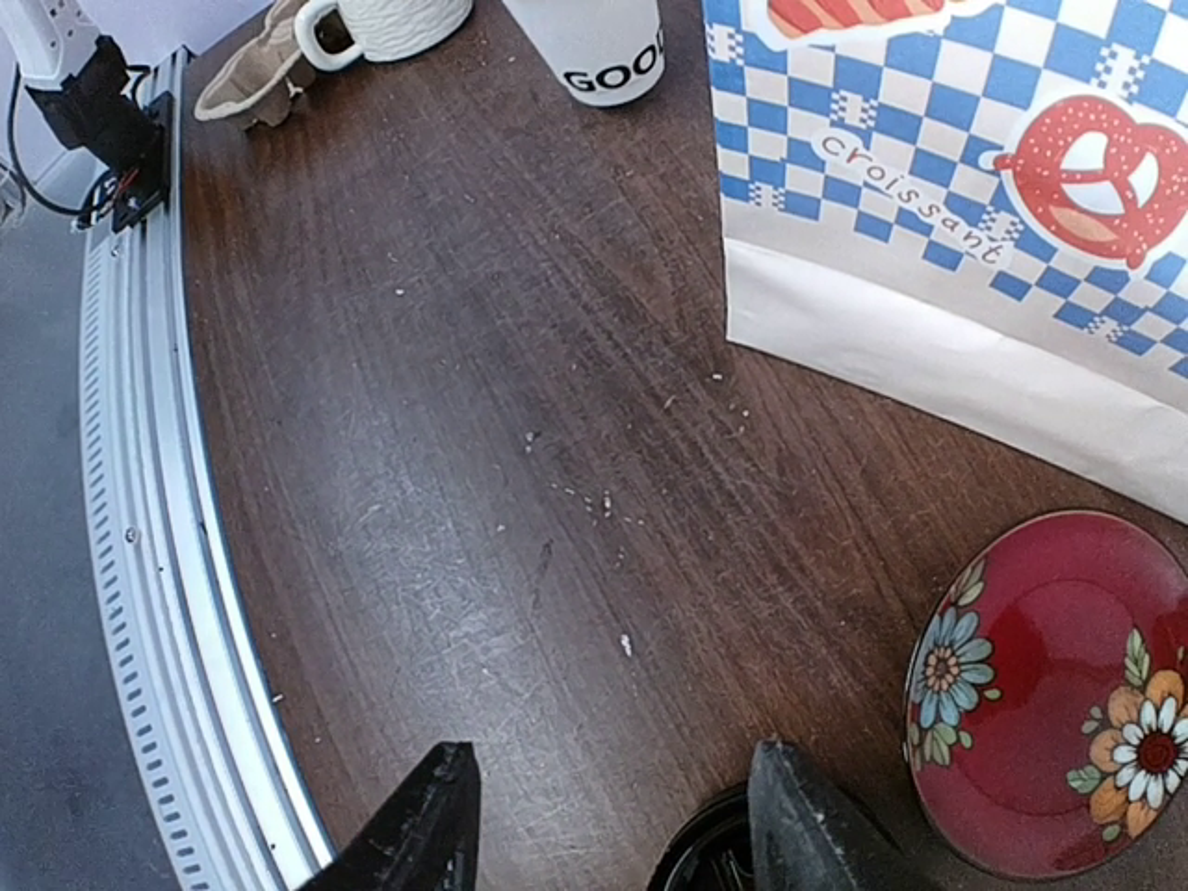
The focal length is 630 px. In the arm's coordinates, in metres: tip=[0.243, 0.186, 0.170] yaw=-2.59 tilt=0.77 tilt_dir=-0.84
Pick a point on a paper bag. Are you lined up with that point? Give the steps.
Paper bag: at (955, 175)
Spot straight below the gripper: (681, 705)
Gap right in the image ≈ 0.090 m
Gap up in the image ≈ 0.130 m
Image right, in the arm's axes = (cos(yaw), sin(yaw)) = (cos(-2.59), sin(-2.59)) = (-0.852, -0.524)
Image up, in the arm's axes = (-sin(yaw), cos(yaw)) = (0.524, -0.852)
Move = gap right × image right + gap up × image up = 0.090 × (-0.852, -0.524) + 0.130 × (0.524, -0.852) = (-0.009, -0.158) m
Target = tip + move = (0.243, 0.186) + (-0.009, -0.158) = (0.234, 0.028) m
Length of the move = √((-0.009)² + (-0.158)²) = 0.158 m
Lined up (within 0.02 m)? 0.158 ≥ 0.02, so no
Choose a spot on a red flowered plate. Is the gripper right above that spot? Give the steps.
Red flowered plate: at (1045, 750)
Spot straight below the gripper: (681, 705)
Gap right in the image ≈ 0.157 m
Gap up in the image ≈ -0.037 m
Image right, in the arm's axes = (cos(yaw), sin(yaw)) = (cos(-2.59), sin(-2.59)) = (-0.852, -0.524)
Image up, in the arm's axes = (-sin(yaw), cos(yaw)) = (0.524, -0.852)
Move = gap right × image right + gap up × image up = 0.157 × (-0.852, -0.524) + (-0.037) × (0.524, -0.852) = (-0.153, -0.051) m
Target = tip + move = (0.243, 0.186) + (-0.153, -0.051) = (0.090, 0.135) m
Length of the move = √((-0.153)² + (-0.051)²) = 0.161 m
Lined up (within 0.02 m)? 0.161 ≥ 0.02, so no
